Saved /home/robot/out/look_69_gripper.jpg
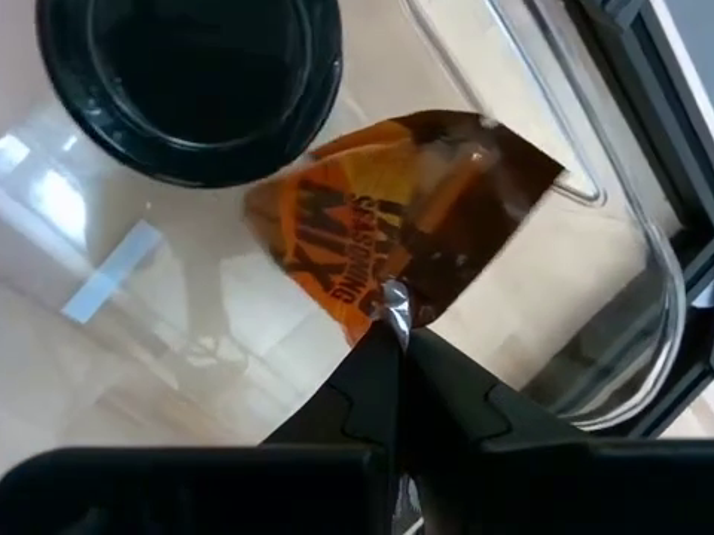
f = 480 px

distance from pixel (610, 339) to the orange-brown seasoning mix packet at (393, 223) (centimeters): 19.4
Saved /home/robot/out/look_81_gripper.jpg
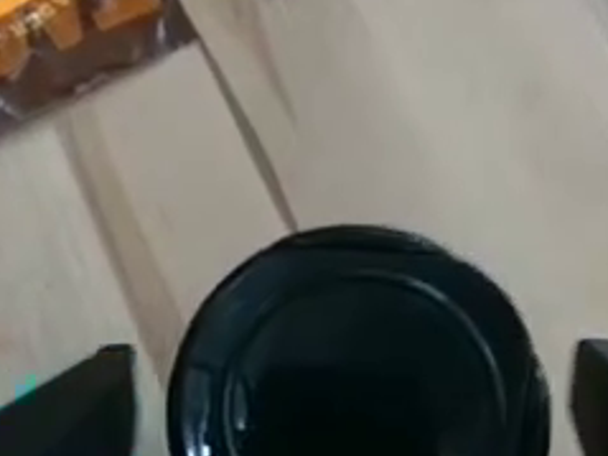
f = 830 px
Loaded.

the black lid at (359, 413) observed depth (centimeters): 9.4
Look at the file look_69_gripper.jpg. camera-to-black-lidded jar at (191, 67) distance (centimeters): 7.3
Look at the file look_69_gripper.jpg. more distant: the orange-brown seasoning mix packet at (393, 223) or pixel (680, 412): pixel (680, 412)
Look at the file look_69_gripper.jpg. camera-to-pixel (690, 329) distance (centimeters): 25.7
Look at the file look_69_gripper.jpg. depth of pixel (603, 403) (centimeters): 24.5
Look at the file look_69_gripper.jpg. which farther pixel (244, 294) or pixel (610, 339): pixel (610, 339)
